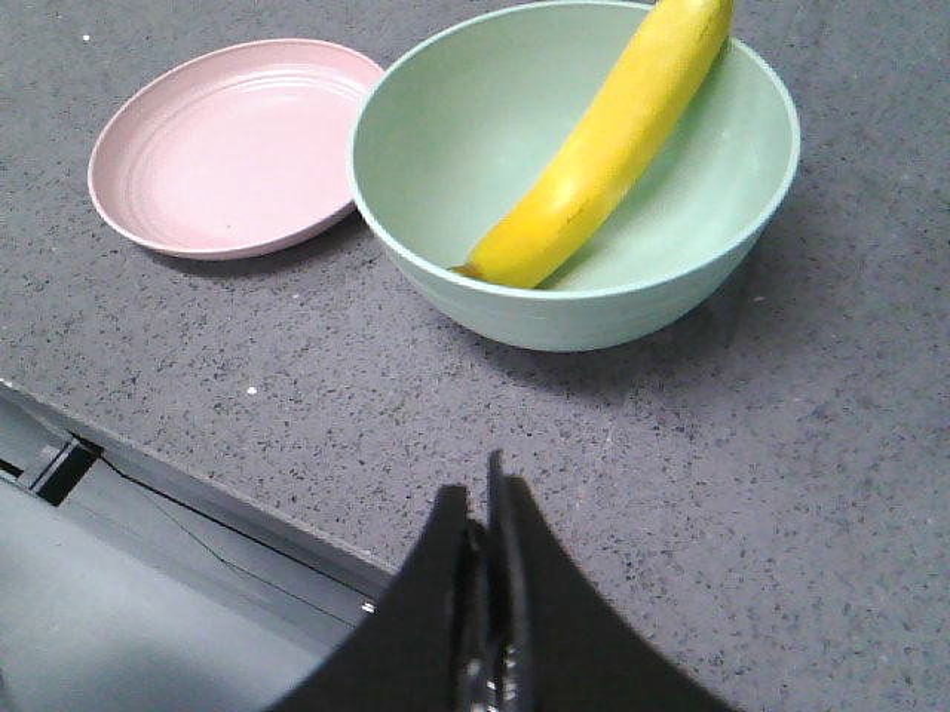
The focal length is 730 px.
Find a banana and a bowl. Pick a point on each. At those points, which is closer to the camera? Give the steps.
Banana: pixel (650, 85), depth: about 34.3 cm
Bowl: pixel (463, 122), depth: about 40.2 cm
Compare the depths: 34.3 < 40.2
Answer: banana
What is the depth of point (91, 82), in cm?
55.4
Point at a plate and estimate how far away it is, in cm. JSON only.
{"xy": [218, 163], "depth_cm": 47.9}
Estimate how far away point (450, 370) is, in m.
0.37
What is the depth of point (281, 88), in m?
0.51
